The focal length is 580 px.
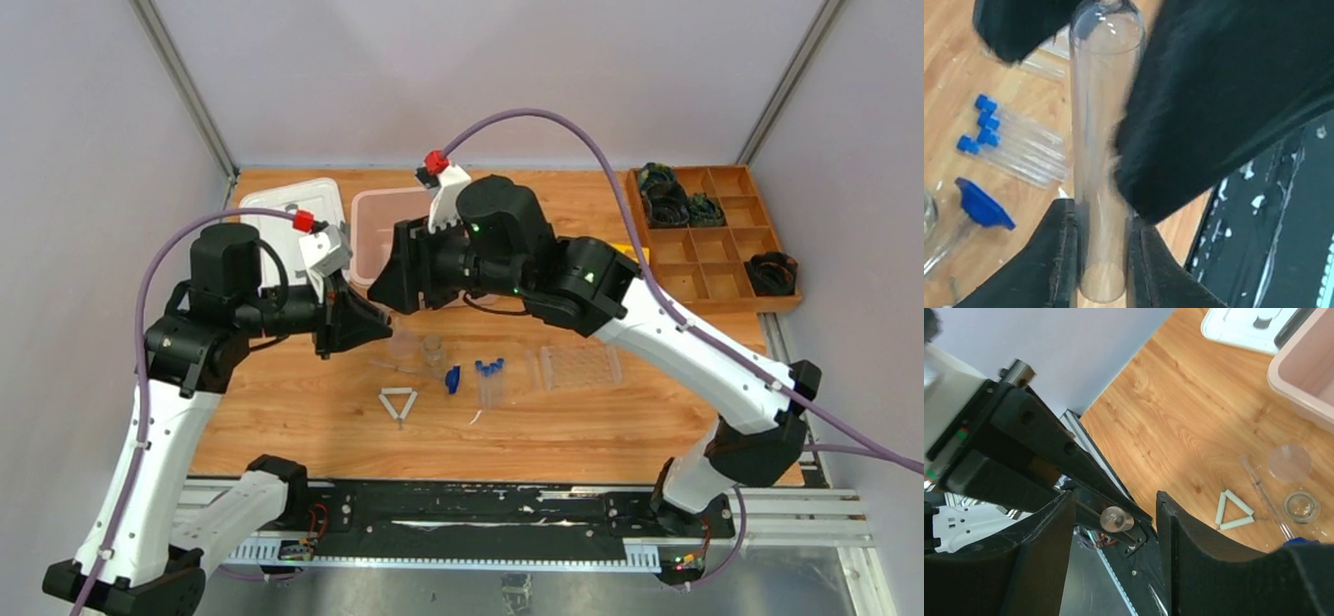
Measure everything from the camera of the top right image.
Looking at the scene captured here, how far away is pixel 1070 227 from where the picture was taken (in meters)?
0.124

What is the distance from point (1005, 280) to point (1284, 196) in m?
0.478

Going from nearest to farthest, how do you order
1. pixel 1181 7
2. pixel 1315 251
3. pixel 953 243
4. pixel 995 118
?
1. pixel 1181 7
2. pixel 953 243
3. pixel 995 118
4. pixel 1315 251

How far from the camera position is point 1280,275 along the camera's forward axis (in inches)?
20.15

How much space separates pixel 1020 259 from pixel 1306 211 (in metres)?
0.477

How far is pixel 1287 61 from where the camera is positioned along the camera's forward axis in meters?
0.073

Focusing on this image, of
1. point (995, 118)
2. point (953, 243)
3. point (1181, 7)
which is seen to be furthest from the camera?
point (995, 118)

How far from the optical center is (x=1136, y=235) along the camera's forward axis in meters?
0.122

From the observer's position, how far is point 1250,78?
71mm

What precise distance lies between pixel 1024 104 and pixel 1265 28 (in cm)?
45.1

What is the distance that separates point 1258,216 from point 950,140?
11.06 inches

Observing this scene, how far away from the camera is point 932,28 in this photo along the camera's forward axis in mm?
504

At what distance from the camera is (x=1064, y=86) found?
521mm

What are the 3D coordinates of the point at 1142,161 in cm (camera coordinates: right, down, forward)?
(0.2, 0.1, 7.2)

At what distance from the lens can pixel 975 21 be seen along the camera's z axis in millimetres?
105

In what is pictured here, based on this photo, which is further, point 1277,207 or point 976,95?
point 1277,207

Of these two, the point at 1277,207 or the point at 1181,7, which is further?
the point at 1277,207

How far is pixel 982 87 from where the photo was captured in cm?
49.8

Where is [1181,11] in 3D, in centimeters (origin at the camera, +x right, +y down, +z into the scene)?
(0.6, -1.6, 6.4)

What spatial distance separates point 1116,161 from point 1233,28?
2.3 cm

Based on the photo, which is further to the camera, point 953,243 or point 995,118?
point 995,118

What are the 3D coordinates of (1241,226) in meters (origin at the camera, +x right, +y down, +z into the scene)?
(0.100, 0.064, 0.521)

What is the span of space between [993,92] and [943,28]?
0.249ft
